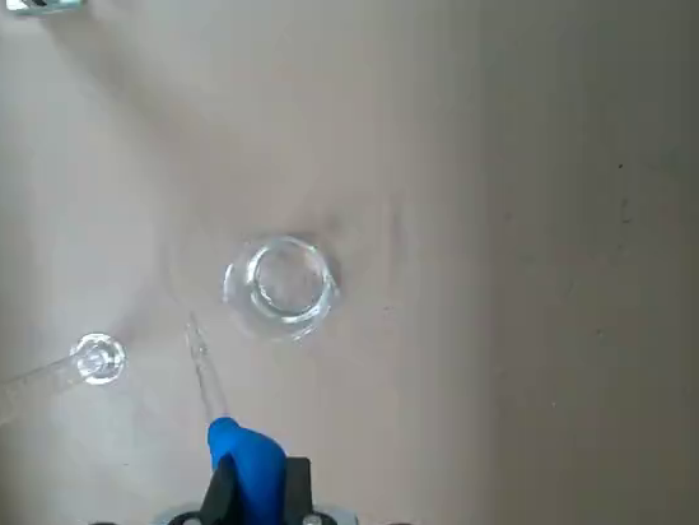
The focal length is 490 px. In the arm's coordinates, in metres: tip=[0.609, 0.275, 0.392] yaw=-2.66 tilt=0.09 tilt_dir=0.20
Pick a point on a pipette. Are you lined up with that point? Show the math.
Pipette: at (229, 426)
Spot straight below the gripper: (266, 480)
Gap right in the picture ≈ -0.012 m
Gap up in the picture ≈ 0.016 m
Picture right, in the arm's axes = (cos(yaw), sin(yaw)) = (cos(-2.66), sin(-2.66)) = (-0.886, -0.463)
Picture up, in the arm's axes = (-sin(yaw), cos(yaw)) = (0.463, -0.886)
Move = gap right · picture right + gap up · picture up = -0.012 · (-0.886, -0.463) + 0.016 · (0.463, -0.886) = (0.018, -0.009) m
Target = tip + move = (0.609, 0.275) + (0.018, -0.009) = (0.627, 0.266) m
Distance to move = √(0.018² + (-0.009)²) = 0.02012 m
Lined up (within 0.02 m)? 0.02012 ≥ 0.02, so no
